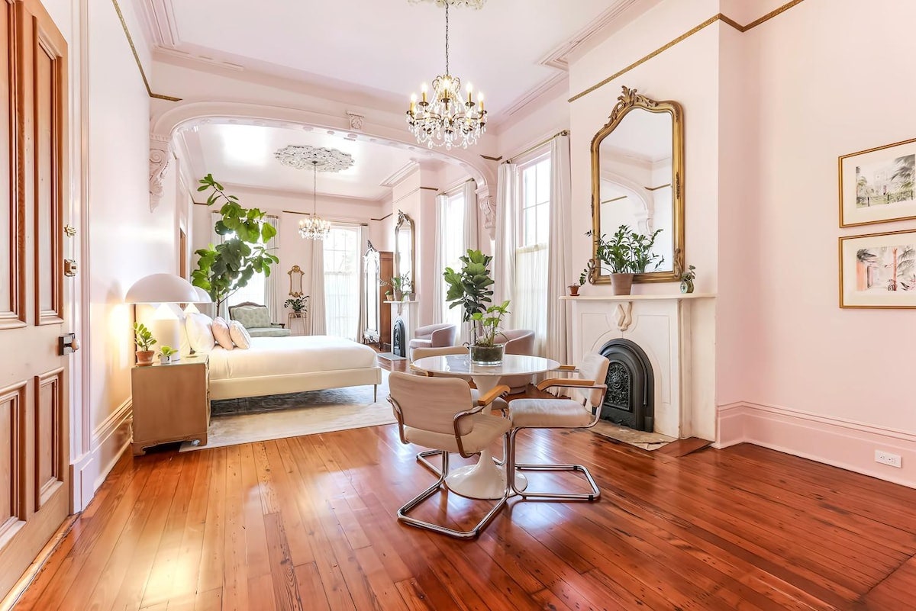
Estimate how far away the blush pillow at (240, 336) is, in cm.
468.4
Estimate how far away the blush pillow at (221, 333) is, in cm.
459.4
